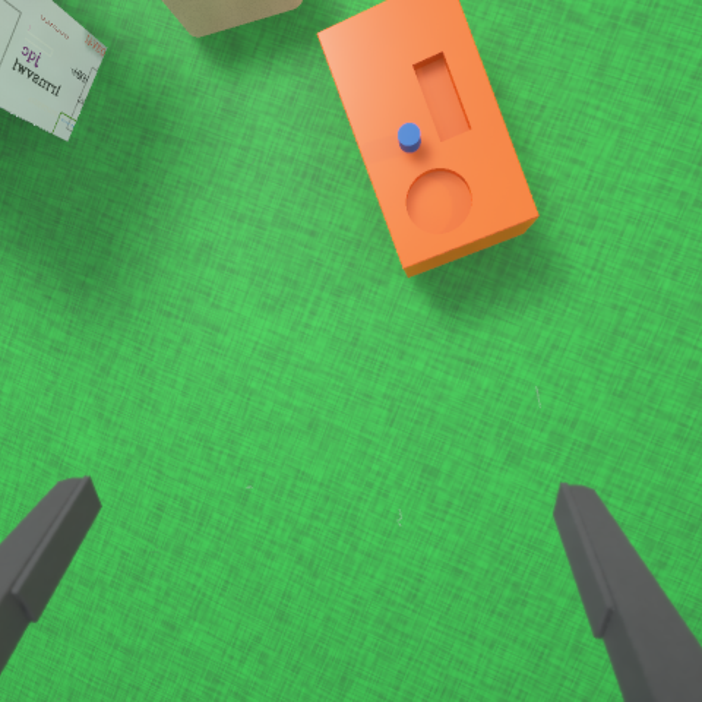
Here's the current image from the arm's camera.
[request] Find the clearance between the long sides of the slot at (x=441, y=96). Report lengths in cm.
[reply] About 1.6 cm.
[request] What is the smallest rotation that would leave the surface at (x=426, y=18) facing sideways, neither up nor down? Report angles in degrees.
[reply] About 90°.
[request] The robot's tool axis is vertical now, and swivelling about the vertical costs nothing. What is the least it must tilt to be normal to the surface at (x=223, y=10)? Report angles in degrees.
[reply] About 90°.
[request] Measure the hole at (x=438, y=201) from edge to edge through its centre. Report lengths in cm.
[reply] About 3.2 cm.
